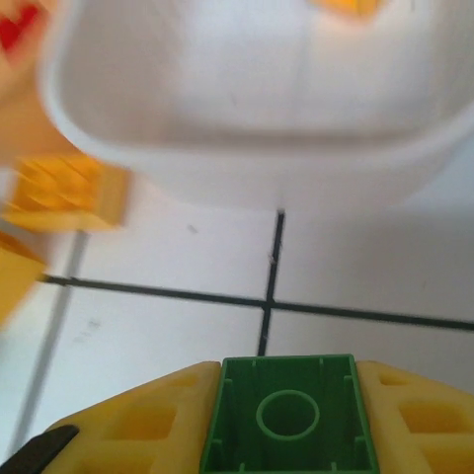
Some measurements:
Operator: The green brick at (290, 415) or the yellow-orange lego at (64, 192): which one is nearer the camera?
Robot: the green brick
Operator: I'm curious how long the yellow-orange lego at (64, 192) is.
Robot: about 2.0 inches
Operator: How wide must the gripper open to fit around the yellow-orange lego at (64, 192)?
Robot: about 1.4 inches
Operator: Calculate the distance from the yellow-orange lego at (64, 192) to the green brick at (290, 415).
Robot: about 6.0 inches
